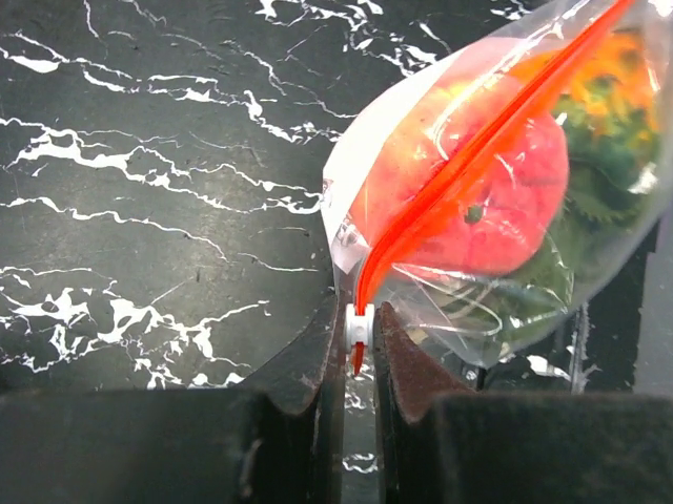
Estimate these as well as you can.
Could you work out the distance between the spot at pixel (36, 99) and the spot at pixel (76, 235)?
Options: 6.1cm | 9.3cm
9.3cm
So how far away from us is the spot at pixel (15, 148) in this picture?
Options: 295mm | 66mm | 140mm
295mm
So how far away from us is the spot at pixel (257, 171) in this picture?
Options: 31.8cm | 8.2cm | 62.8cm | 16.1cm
31.8cm
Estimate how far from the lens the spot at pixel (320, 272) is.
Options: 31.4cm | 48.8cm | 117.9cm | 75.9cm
31.4cm
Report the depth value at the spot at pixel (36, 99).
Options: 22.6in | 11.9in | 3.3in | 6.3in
11.9in
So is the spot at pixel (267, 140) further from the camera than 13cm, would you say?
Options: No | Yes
Yes
